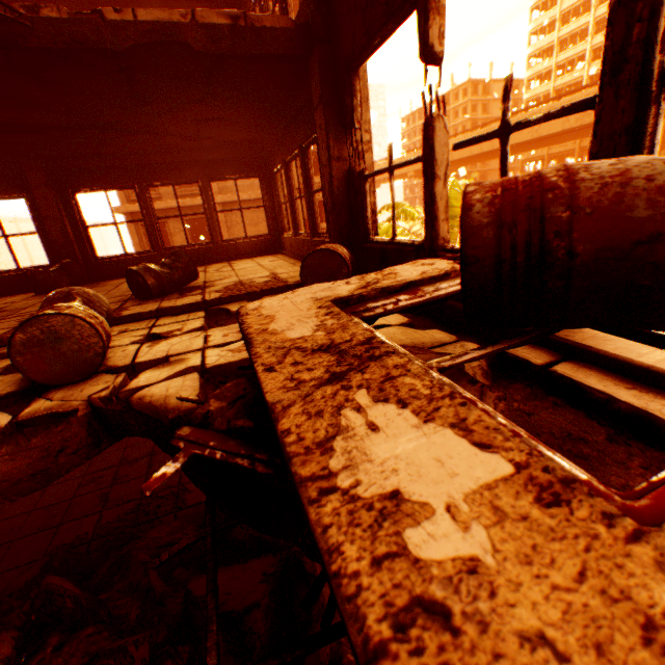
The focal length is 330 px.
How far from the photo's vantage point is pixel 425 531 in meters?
0.54

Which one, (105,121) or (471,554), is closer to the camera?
(471,554)

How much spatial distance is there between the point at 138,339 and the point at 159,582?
2.57 metres

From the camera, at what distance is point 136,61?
354cm

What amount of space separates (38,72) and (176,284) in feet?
8.50

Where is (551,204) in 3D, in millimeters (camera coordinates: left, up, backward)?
(-626, 367, -952)

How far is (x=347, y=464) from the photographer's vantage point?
0.70 m

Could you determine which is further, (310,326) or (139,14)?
(139,14)

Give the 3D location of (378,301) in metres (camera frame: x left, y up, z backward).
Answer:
(-0.24, 0.16, -1.72)

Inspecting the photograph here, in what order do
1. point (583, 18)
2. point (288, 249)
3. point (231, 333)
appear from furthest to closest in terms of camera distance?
point (583, 18)
point (288, 249)
point (231, 333)

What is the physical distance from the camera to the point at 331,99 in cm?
390

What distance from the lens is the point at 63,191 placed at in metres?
7.19

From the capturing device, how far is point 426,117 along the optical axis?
2.62 metres

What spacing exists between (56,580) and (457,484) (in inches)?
166

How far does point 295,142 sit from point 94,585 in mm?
6924

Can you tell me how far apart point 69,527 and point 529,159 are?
232 feet

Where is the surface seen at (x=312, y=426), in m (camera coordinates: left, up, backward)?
(0.05, -0.23, -0.83)

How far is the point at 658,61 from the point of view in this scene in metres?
1.34

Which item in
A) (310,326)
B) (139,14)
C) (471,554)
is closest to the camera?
(471,554)

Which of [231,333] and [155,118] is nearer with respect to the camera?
[231,333]

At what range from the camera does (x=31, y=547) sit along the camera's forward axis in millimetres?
4641

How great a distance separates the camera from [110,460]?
625 centimetres

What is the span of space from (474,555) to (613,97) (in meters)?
1.95
